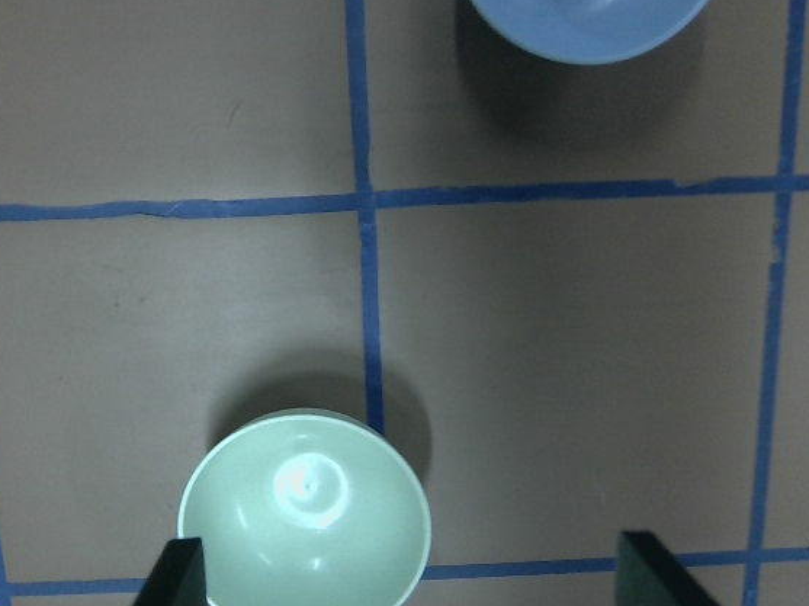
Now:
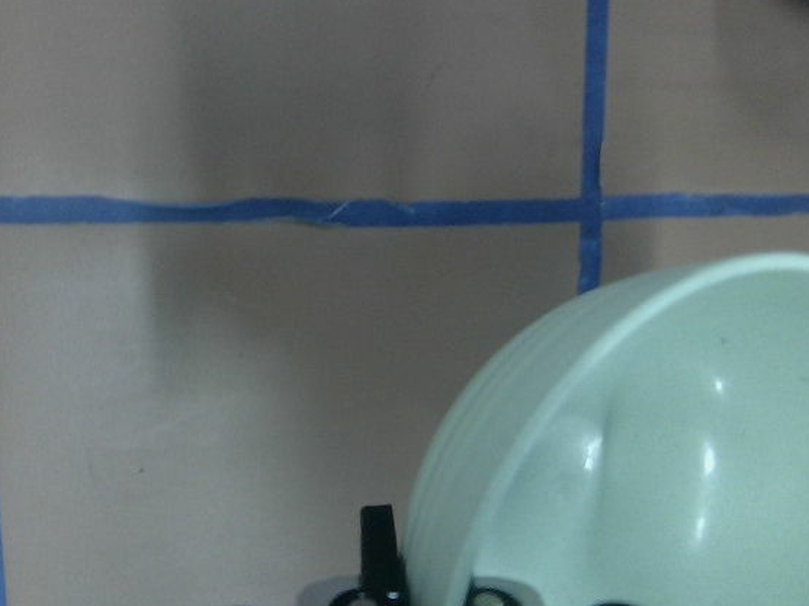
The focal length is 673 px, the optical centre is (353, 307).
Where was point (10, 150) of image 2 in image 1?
out of view
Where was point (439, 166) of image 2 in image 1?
[244, 174]
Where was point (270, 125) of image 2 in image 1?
[124, 152]
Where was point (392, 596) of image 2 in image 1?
on the gripper
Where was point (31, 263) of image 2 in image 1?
out of view
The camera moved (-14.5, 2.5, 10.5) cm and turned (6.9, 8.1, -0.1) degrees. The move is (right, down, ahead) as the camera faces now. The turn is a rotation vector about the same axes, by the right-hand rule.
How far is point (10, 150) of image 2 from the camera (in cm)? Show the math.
Same point in image 1: out of view, so can't triangulate
Estimated depth ≈ 23.4 cm
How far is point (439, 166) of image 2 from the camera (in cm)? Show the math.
Same point in image 1: (244, 174)
Lens distortion: small
Corrected for the turn = (244, 174) rotated by (-6.9, -8.1, 0.1) degrees = (146, 253)
Disparity in x = 146 − 439 = -293 px
Pixels from centre = 146 − 353 = -207 px
Depth = (focal length × move right − pixels from centre × move ahead) / disparity = (673 × (-14.5) − (-207) × 10.5) / (-293) = (-9758.5 − (-2173.5)) / (-293) = -7585 / (-293) = 25.9 cm
